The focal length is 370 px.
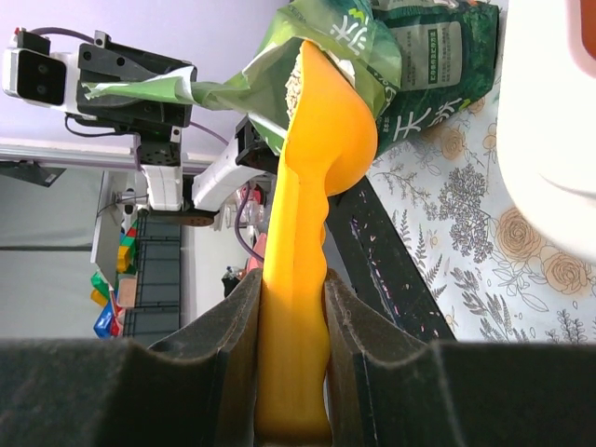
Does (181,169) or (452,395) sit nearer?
(452,395)

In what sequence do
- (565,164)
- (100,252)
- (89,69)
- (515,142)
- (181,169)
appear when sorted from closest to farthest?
1. (565,164)
2. (515,142)
3. (89,69)
4. (181,169)
5. (100,252)

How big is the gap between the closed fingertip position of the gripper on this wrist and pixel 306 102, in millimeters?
81

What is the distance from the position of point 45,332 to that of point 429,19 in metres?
3.085

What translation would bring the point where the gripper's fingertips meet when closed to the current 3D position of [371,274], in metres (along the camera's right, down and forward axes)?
(0.092, 0.039, 0.305)

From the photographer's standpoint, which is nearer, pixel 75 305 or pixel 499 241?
pixel 499 241

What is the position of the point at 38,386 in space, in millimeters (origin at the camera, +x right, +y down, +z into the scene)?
(-23, 14, 32)

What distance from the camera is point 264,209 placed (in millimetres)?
997

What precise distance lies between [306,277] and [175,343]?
5.9 cm

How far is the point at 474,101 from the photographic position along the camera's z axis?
1.004 feet

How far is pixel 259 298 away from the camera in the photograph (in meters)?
0.112

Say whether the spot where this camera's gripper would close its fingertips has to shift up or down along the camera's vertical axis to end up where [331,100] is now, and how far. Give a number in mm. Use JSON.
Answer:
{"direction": "up", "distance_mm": 81}

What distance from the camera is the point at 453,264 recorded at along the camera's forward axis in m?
0.325

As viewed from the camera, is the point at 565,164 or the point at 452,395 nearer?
the point at 452,395

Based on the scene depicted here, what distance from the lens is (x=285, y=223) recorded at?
13.8cm

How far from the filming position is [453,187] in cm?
32.6

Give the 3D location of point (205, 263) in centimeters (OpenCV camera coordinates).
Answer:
(-72.4, 27.6, 285.0)

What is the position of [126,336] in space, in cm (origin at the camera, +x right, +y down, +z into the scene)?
(-109.5, 69.4, 231.1)

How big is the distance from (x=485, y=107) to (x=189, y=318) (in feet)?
8.137

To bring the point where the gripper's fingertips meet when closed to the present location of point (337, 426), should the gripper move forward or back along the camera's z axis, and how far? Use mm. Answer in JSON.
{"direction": "back", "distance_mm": 61}

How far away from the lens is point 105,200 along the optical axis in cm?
94.4

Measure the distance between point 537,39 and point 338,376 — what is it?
12.0 centimetres

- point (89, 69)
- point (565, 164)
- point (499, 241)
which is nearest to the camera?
point (565, 164)

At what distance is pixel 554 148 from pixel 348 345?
0.304 feet

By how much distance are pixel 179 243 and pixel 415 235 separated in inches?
108.63

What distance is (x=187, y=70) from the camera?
13.62 inches

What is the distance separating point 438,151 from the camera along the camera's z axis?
13.69 inches
